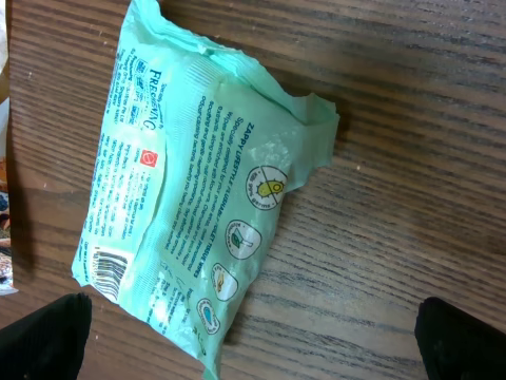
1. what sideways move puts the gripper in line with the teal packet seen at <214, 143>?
0.4 inches to the left
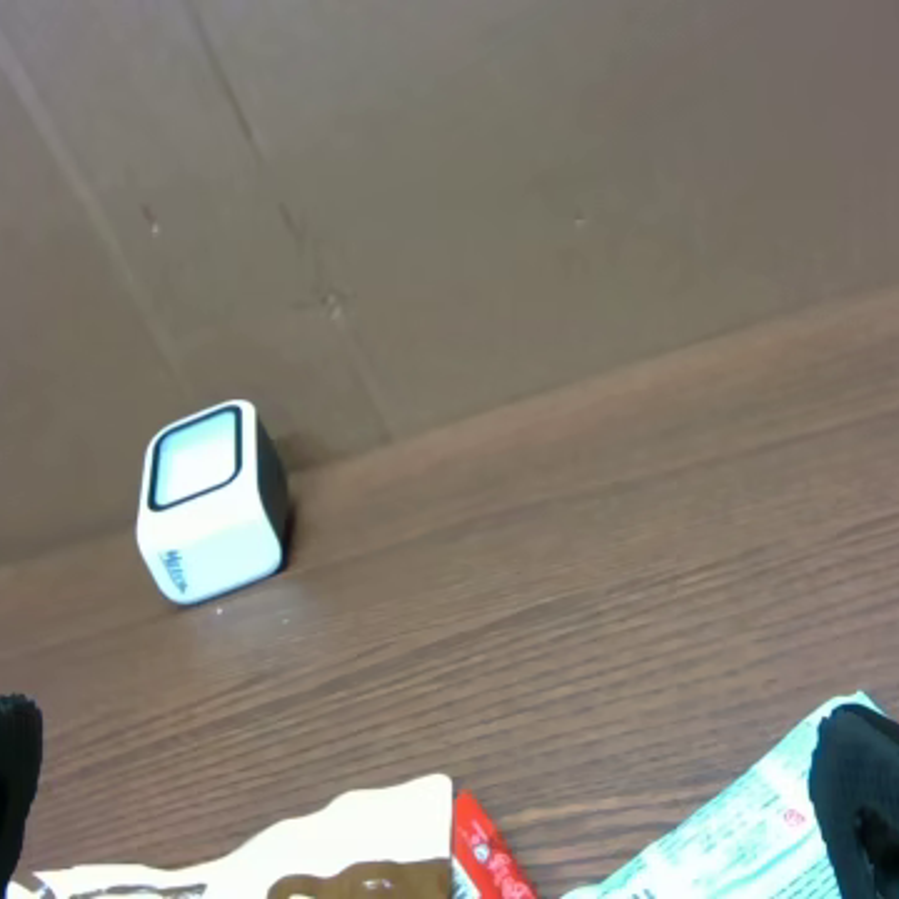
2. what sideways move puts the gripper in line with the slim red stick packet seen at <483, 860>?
0.7 inches to the right
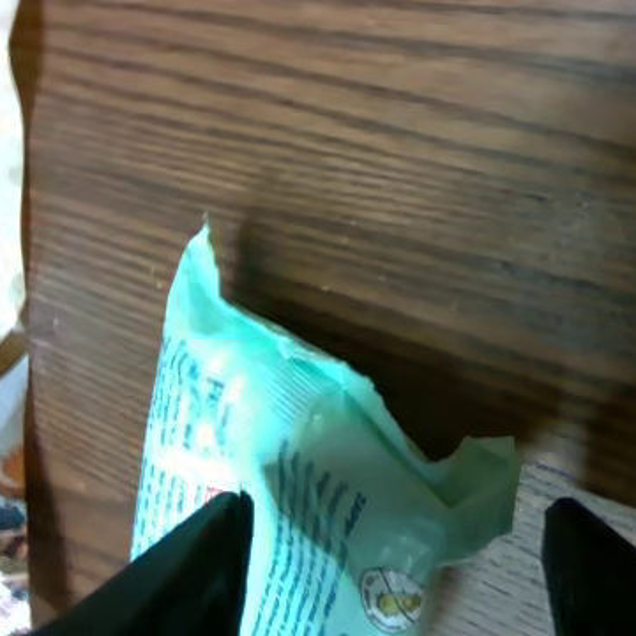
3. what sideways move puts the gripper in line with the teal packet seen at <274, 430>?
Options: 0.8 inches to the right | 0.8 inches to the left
0.8 inches to the left
